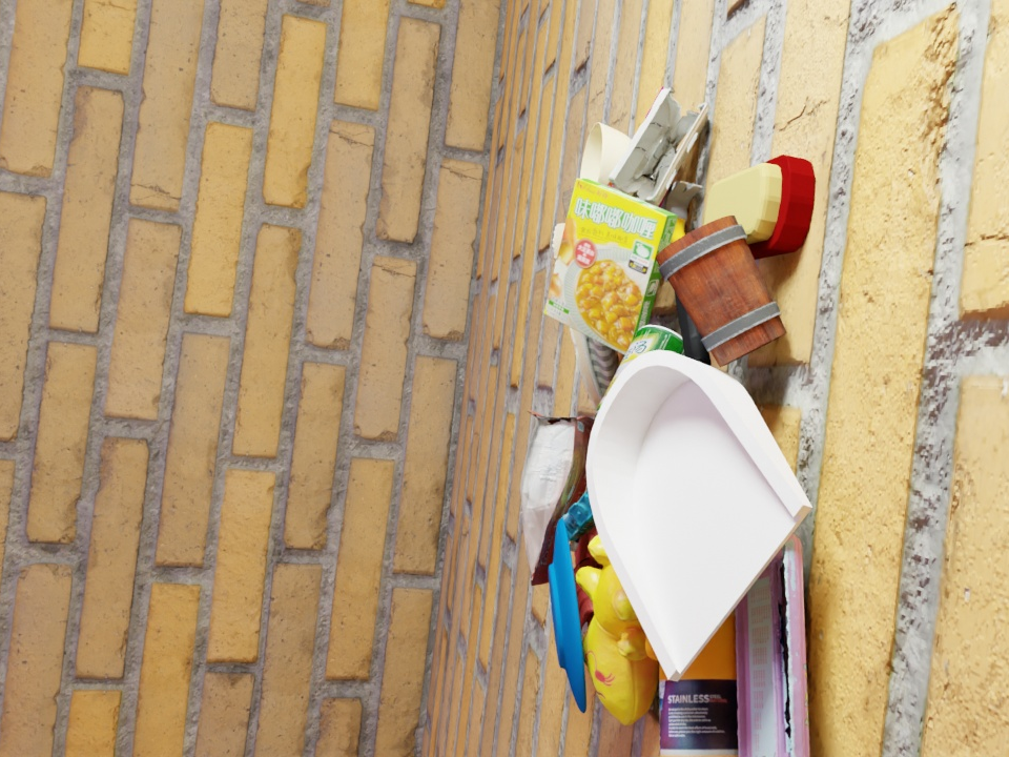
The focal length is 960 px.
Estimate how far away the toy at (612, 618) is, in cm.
104.1
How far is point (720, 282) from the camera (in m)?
0.817
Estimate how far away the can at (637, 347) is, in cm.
103.9
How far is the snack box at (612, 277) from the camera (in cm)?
109.3
